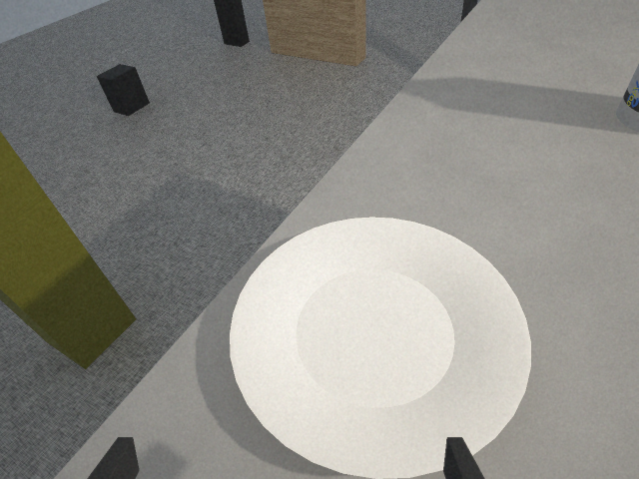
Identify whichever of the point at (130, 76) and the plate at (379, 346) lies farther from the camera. The farther one is the point at (130, 76).
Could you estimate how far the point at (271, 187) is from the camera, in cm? The camera is 180.1 cm from the point at (271, 187).
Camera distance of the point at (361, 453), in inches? 7.0 in from the camera.
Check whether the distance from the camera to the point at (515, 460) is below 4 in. Nope.
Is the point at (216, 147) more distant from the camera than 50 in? Yep.
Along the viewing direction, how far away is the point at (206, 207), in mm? It's 1742 mm away.
